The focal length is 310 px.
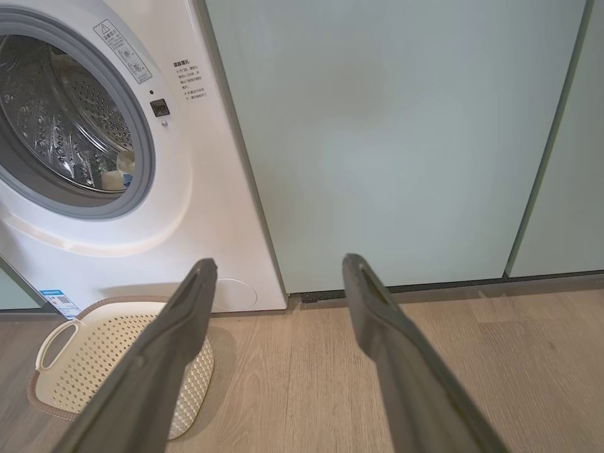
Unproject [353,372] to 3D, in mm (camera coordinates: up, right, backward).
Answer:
(-268, 92, -568)

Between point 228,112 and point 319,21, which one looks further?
point 228,112

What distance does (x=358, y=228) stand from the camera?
516mm

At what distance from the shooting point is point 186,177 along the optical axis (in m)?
0.474

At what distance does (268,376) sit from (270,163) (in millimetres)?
405

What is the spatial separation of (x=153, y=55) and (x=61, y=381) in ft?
1.931

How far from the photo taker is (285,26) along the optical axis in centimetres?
33.7

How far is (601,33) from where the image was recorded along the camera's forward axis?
337mm

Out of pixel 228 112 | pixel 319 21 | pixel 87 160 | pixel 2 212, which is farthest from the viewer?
pixel 87 160

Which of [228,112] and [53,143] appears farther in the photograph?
[53,143]

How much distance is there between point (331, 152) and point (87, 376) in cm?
64.1

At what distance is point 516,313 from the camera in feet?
2.025

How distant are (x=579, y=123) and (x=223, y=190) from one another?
1.613 ft

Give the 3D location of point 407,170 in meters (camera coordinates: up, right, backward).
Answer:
(0.081, 0.149, -0.449)

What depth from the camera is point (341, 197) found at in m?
0.480

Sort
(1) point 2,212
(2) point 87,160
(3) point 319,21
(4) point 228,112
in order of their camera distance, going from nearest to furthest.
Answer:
(3) point 319,21
(4) point 228,112
(1) point 2,212
(2) point 87,160

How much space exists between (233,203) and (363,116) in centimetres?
23.5

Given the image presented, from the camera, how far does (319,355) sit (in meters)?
0.605

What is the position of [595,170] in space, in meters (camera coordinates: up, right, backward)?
(0.079, 0.413, -0.443)

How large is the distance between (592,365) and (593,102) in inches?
16.62

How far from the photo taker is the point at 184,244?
0.552m

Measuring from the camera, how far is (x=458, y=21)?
1.100 ft

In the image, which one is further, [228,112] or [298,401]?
[298,401]
